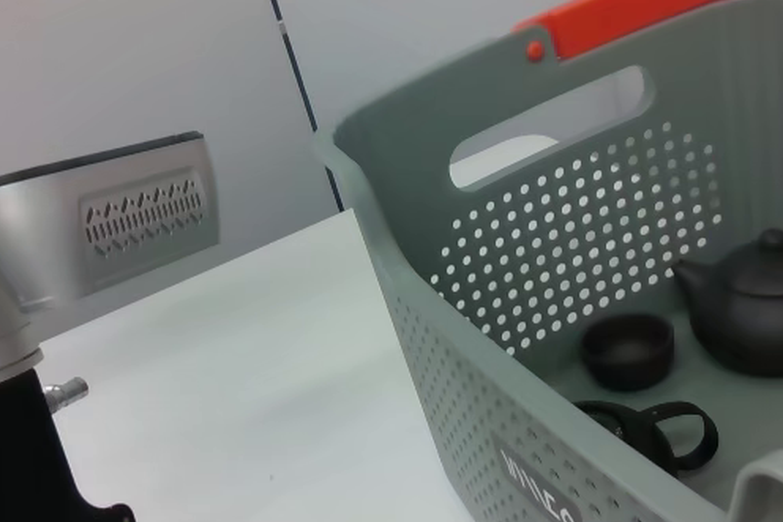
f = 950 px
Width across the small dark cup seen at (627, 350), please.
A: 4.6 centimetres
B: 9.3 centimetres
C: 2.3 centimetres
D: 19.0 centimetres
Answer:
A
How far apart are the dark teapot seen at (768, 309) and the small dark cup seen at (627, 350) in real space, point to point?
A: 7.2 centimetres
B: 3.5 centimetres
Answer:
A
